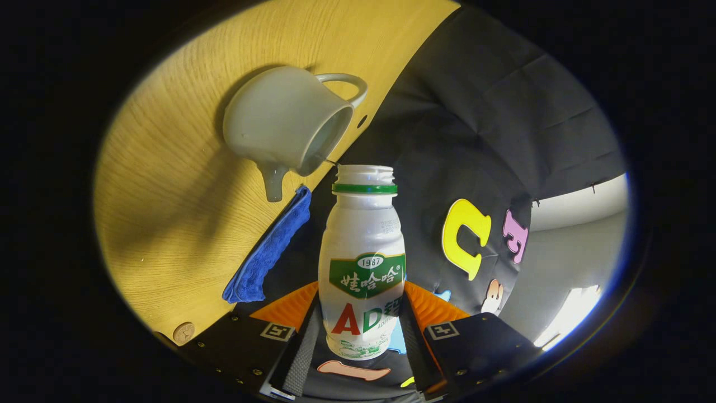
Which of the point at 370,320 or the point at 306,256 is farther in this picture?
the point at 306,256

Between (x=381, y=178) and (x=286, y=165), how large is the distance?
5.4 cm

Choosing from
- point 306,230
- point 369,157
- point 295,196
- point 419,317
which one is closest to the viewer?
point 419,317

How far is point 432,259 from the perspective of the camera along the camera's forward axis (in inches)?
19.96

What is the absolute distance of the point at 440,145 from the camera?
60.9cm

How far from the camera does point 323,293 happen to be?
95 mm

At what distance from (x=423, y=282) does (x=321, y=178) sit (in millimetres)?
482

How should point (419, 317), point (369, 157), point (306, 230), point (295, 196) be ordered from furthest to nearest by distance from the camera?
point (369, 157), point (306, 230), point (295, 196), point (419, 317)

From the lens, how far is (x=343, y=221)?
0.09m

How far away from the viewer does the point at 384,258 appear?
8.6cm

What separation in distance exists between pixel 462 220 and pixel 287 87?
67.2cm

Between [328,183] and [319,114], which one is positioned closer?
[319,114]

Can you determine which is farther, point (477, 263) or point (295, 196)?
point (477, 263)

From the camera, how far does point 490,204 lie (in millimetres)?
642

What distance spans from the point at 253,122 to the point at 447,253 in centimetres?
62.0

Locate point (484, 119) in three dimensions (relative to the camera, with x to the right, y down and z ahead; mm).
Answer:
(382, -298, 386)

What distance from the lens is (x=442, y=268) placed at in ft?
1.66

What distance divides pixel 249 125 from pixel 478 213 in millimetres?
766

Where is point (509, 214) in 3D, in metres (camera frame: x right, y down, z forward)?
(0.747, 0.048, 0.657)

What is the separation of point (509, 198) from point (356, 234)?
927mm

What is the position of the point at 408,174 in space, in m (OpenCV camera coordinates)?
(0.170, -0.119, 0.589)

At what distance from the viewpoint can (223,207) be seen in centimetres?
15.4

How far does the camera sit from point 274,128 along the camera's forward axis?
0.08 meters
